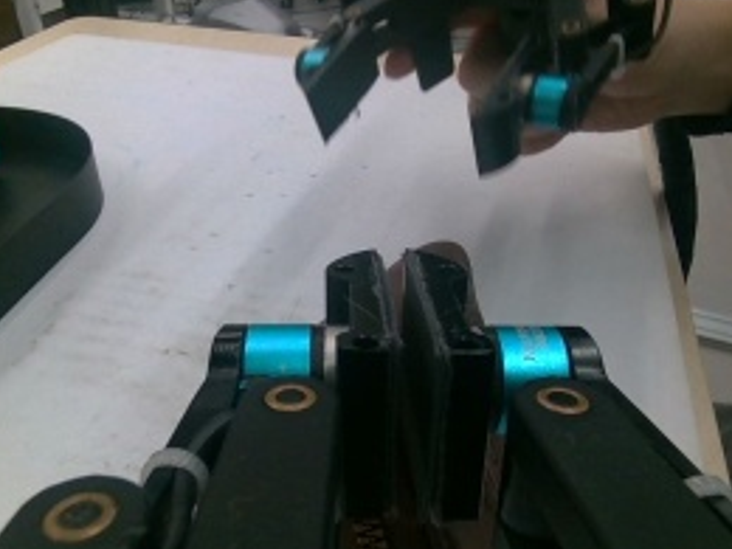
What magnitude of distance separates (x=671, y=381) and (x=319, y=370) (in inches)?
8.32

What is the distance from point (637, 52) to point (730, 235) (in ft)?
5.037

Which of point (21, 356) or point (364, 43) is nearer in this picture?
point (364, 43)

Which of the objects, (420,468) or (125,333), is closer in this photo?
(420,468)

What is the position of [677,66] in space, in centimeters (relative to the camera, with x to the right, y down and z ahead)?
(13.8, -9.3, 28.1)

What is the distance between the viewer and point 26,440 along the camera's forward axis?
0.690 ft

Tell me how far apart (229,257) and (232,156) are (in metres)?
0.107

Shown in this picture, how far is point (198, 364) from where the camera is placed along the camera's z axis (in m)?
0.244

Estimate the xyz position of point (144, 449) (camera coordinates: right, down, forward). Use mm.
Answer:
(-78, 62, 210)

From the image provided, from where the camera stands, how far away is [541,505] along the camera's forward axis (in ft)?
0.221

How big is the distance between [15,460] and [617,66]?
0.241 metres

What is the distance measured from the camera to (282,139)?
40.6 centimetres

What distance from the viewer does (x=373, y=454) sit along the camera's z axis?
8.6 cm

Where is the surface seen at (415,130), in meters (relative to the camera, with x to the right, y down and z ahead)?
(0.033, -0.098, 0.424)

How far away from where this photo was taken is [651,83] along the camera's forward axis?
0.929 feet

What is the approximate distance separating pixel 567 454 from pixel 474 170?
1.086 feet

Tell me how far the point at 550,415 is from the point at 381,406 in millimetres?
24

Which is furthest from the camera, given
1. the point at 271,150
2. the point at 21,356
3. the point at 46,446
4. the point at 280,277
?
the point at 271,150

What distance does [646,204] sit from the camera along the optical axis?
1.184 ft

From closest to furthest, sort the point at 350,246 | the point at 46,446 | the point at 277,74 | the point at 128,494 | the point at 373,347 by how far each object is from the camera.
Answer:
the point at 128,494 < the point at 373,347 < the point at 46,446 < the point at 350,246 < the point at 277,74

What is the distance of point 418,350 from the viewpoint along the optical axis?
92 millimetres

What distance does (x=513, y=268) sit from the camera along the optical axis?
30.4 centimetres

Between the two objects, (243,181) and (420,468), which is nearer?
(420,468)
